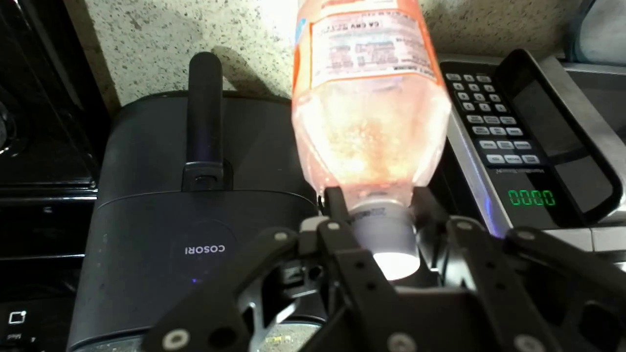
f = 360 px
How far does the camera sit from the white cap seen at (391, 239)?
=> It's 0.148 m away.
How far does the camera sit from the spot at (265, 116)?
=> It's 0.446 m away.
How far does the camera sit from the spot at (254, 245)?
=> It's 0.115 m away.
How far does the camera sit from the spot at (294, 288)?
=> It's 0.119 m away.
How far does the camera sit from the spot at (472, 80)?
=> It's 0.400 m away.
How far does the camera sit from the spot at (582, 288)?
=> It's 0.099 m away.
